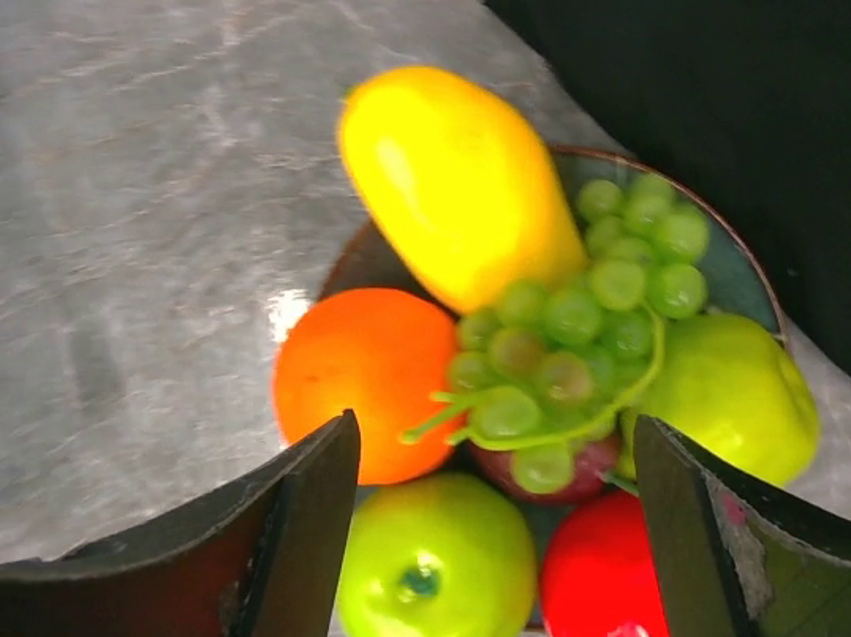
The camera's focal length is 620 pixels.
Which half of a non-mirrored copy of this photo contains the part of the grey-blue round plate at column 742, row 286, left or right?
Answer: Right
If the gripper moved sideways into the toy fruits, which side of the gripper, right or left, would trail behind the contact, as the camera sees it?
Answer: Right
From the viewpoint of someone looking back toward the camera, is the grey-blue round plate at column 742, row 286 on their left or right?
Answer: Left
